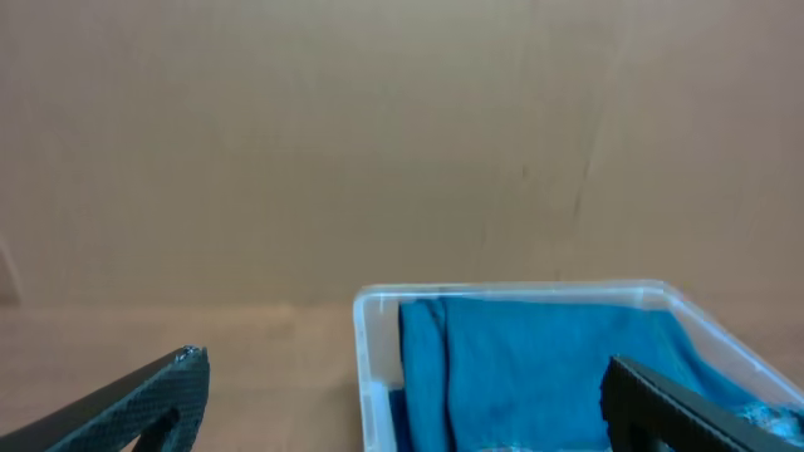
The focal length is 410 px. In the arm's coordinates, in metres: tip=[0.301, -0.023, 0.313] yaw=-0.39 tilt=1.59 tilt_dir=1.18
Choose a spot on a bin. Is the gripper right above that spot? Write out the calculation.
Bin: pixel (504, 293)
Going straight down, the gripper lands: below the image
Error right in the image ≈ 0.132 m
Error up in the image ≈ 0.318 m
Image right, in the arm's axes = (cos(yaw), sin(yaw)) = (cos(-0.39), sin(-0.39)) = (0.925, -0.380)
Image up, in the arm's axes = (-sin(yaw), cos(yaw)) = (0.380, 0.925)
Move = error right * image right + error up * image up = 0.132 * (0.925, -0.380) + 0.318 * (0.380, 0.925) = (0.243, 0.244) m
New position = tip + move = (0.301, -0.023) + (0.243, 0.244) = (0.544, 0.221) m
Distance to move = sqrt(0.243^2 + 0.244^2) = 0.344 m
Lined up (within 0.02 m)? 0.344 >= 0.02, so no
